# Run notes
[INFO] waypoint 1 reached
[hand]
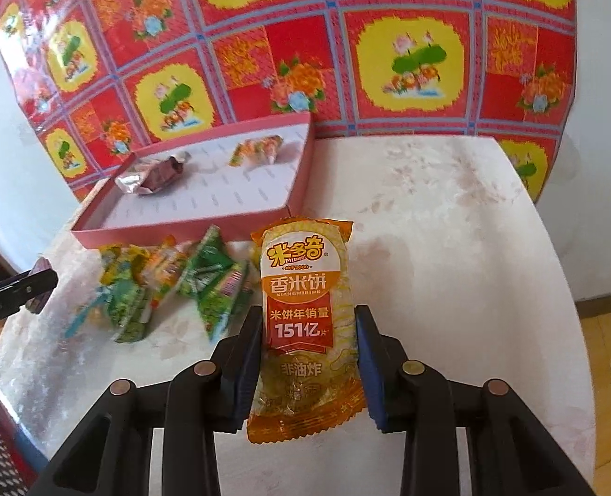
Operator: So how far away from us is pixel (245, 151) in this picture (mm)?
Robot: It's 287 mm away.
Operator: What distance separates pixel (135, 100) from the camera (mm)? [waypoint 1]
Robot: The depth is 304 mm.
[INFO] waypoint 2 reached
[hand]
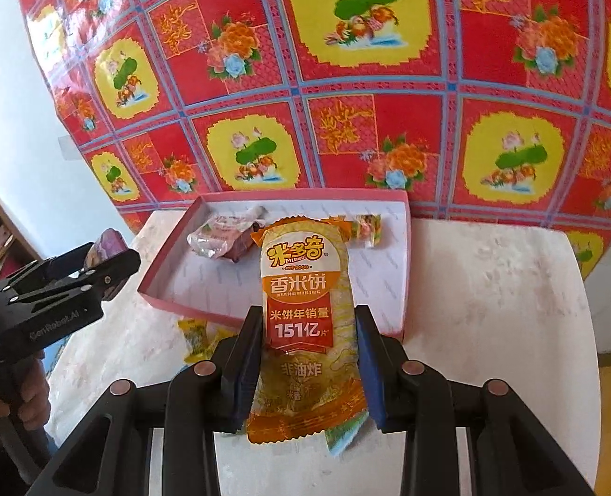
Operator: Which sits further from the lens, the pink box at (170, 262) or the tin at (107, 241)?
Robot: Looks like the pink box.
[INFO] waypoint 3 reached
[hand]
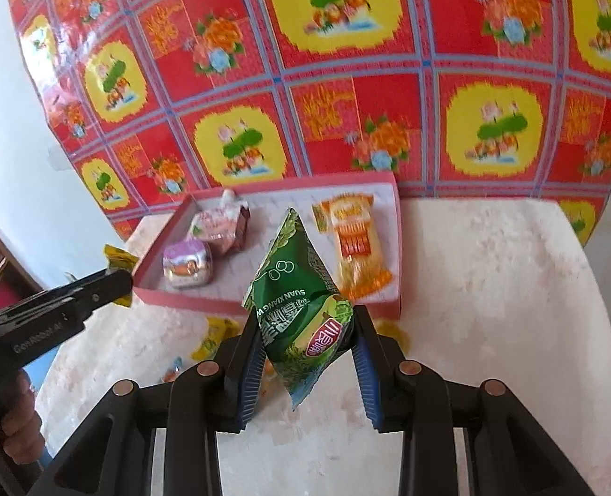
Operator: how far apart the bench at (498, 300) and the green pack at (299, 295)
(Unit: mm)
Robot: Estimated: 187 mm.
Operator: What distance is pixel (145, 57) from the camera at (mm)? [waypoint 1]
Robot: Somewhere near 257 mm.
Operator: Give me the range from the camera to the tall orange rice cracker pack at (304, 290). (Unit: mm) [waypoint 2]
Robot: About 113 mm.
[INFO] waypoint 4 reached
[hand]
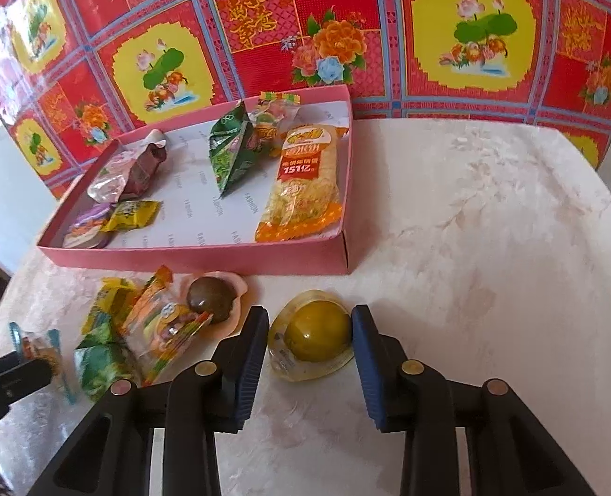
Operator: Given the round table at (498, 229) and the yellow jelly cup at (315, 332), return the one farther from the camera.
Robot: Probably the round table.
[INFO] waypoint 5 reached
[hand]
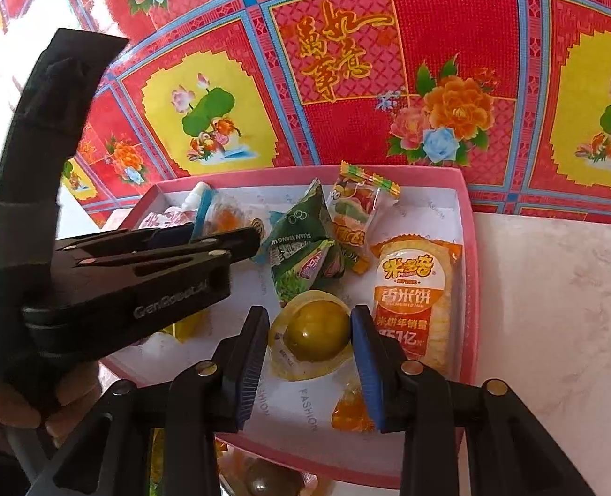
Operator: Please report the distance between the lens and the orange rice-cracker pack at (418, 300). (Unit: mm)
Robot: 121 mm from the camera.
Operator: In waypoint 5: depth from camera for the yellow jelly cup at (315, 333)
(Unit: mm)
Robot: Somewhere near 106 mm.
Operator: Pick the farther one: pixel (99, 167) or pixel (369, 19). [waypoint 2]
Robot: Pixel (99, 167) sits farther back.
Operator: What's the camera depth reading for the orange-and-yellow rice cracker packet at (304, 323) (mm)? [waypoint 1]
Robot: The depth is 106 mm.
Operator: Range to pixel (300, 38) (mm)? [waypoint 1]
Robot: Estimated at 236 mm.
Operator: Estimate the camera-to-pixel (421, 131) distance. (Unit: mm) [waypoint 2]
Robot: Roughly 241 mm from the viewpoint.
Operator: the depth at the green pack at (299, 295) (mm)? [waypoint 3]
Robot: Depth: 105 mm.
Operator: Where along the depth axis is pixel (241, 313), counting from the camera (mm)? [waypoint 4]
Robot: It's 141 mm away.
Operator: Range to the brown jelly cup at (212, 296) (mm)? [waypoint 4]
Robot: Roughly 136 mm.
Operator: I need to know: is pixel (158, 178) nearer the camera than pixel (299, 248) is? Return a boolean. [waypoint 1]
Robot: False
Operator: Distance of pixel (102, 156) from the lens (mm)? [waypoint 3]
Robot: Roughly 362 mm.
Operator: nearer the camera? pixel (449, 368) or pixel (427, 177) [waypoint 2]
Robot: Should be pixel (449, 368).
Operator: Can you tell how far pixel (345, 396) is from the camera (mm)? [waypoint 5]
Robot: Roughly 115 mm.
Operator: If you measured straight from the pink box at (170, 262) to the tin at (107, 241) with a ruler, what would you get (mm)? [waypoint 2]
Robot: Roughly 141 mm.
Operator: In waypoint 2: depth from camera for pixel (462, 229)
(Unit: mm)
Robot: The camera is 287 mm from pixel (462, 229).
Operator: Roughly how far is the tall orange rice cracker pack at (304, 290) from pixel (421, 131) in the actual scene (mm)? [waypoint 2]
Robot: I get 212 mm.
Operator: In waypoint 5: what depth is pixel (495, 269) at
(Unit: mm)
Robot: That's 141 mm.
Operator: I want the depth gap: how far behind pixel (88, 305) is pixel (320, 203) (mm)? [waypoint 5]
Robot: About 96 mm further away.
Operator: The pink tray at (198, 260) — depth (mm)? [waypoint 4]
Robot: Maybe 145 mm.
